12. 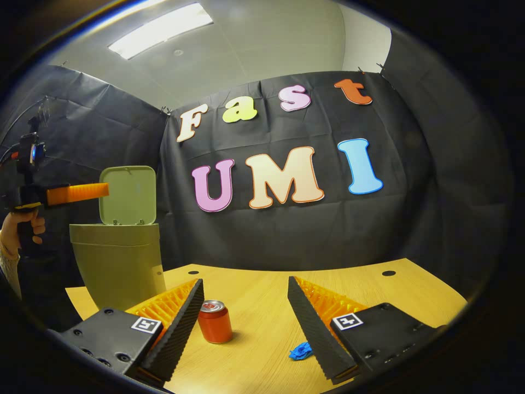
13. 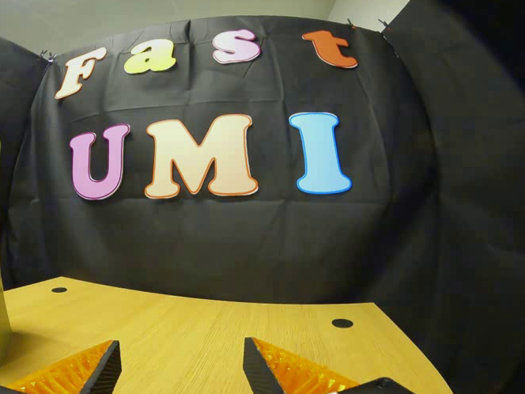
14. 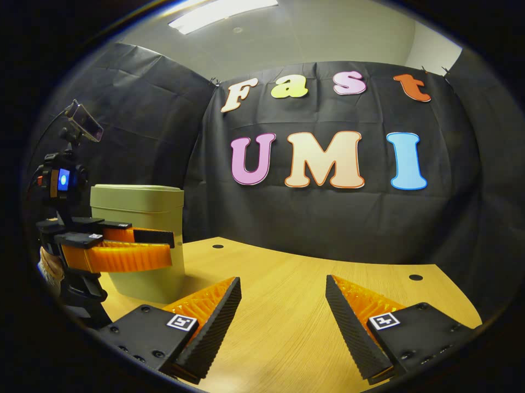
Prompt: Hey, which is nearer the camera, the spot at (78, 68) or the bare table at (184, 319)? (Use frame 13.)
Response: The bare table at (184, 319)

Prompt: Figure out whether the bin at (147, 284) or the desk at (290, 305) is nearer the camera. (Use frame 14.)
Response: The bin

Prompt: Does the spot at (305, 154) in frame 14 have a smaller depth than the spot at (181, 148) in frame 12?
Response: Yep

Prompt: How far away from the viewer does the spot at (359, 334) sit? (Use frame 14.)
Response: 5.2 cm

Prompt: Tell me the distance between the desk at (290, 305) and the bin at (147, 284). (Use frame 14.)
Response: 31.3 cm

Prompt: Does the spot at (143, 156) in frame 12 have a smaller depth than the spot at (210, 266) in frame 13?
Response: Nope

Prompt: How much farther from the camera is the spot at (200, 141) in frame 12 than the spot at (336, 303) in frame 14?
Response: 94.2 cm

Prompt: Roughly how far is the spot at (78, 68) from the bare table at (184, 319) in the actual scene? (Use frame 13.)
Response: 128.2 cm

